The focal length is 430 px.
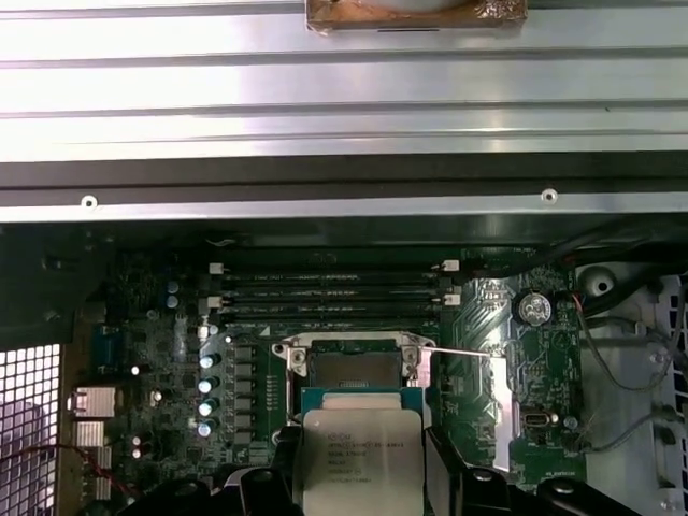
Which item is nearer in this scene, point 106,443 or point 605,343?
point 106,443

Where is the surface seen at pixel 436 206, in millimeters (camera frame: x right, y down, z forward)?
(27, -17, 126)

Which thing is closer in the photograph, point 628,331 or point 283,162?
point 283,162

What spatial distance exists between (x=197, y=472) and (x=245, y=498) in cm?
20.0

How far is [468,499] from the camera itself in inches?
3.75

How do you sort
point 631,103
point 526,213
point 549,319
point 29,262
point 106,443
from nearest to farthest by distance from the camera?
point 526,213 < point 29,262 < point 106,443 < point 549,319 < point 631,103

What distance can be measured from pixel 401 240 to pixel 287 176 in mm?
143

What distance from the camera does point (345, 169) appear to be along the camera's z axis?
12.7 cm

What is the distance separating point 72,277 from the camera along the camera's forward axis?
0.207 m

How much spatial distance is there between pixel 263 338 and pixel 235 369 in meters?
0.025

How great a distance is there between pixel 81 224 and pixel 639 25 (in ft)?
1.242

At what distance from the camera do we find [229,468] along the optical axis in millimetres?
262

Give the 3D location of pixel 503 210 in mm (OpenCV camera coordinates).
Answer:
(47, -16, 125)

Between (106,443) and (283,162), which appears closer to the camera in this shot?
(283,162)

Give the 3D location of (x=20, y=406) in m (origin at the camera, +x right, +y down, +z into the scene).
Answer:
(-0.160, 0.071, 0.208)

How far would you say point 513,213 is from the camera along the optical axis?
0.126m

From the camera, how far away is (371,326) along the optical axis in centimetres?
27.0

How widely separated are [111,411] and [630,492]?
0.327 m

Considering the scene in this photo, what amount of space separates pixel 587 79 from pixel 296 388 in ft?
0.974

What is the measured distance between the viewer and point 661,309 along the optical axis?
0.915ft

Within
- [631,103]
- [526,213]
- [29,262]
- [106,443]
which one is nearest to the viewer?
[526,213]

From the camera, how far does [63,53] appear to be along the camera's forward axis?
310mm

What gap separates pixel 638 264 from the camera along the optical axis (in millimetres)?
289
